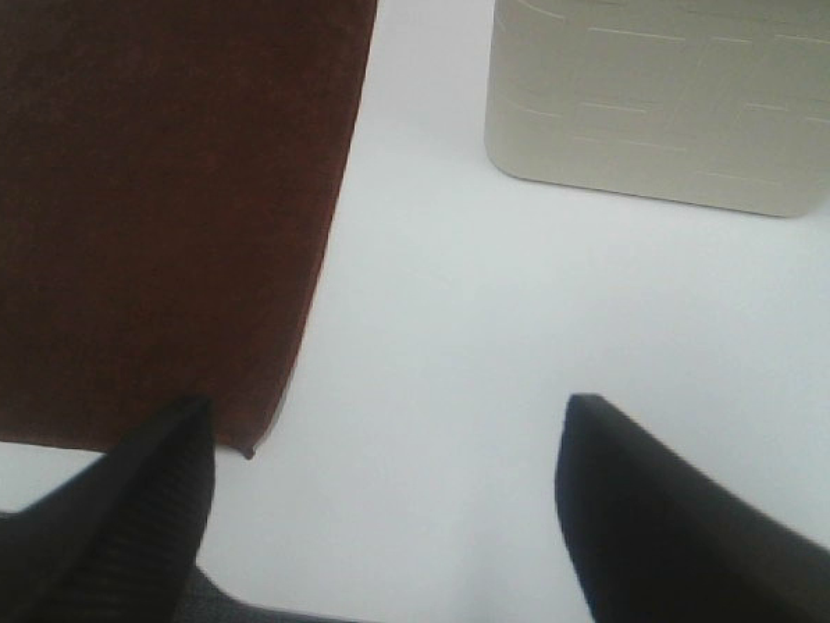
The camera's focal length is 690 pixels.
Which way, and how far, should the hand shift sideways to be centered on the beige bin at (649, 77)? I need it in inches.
right 5.5 inches
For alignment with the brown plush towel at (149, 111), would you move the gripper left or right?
left
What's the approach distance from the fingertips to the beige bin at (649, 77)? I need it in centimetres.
26.5 centimetres
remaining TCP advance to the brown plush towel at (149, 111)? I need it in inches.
15.1 inches
